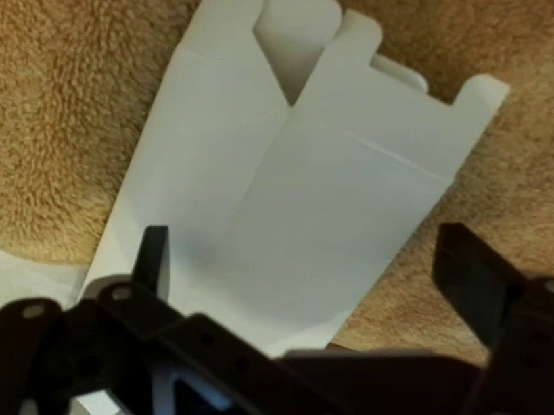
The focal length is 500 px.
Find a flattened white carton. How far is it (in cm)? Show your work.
Location: (283, 199)
Endpoints: (148, 116), (403, 244)
Size in pixels = √((403 - 148)² + (244 - 116)²) = 285 px
Physical size ≈ 8.7 cm
Distance = focal length · physical size / size in pixels = 500 · 8.7 / 285 = 15.3 cm
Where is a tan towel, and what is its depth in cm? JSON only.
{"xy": [12, 98], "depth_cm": 16.7}
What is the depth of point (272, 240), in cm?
15.3
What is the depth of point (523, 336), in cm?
9.1
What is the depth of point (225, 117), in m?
0.145
